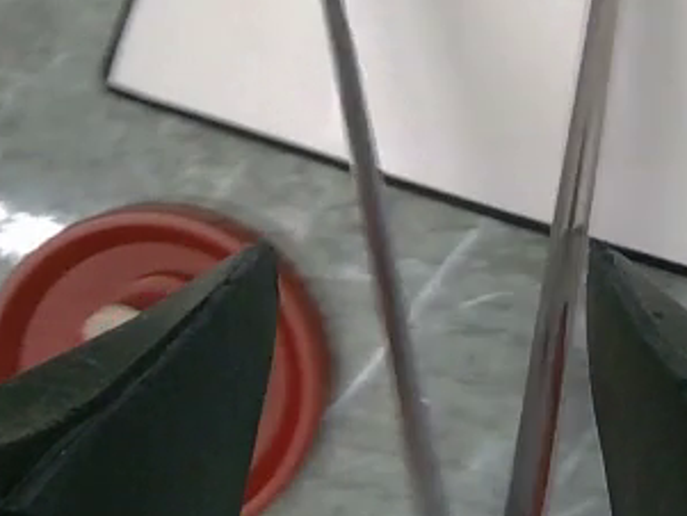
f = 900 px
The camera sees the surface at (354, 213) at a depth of 12.3 in.
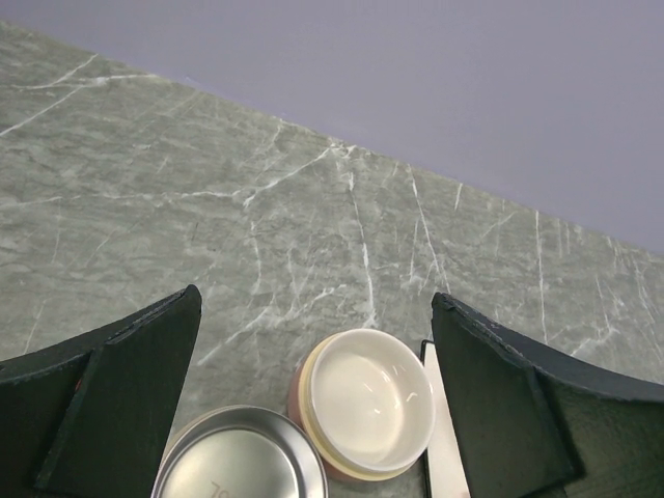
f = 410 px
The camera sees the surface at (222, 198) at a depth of 16.9 in.
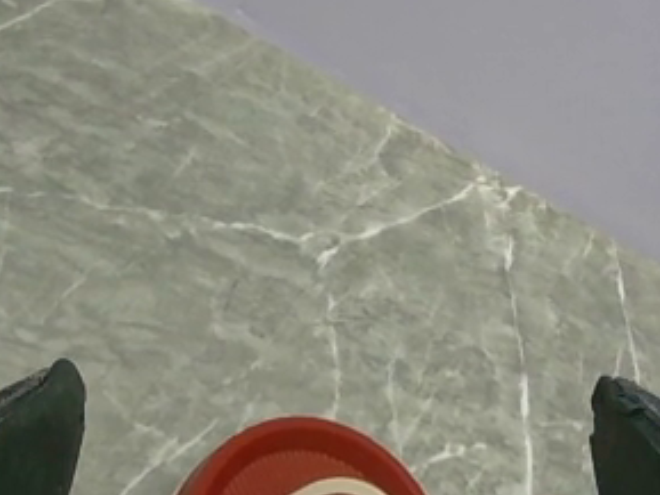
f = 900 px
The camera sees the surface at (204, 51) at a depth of 22.4 in.
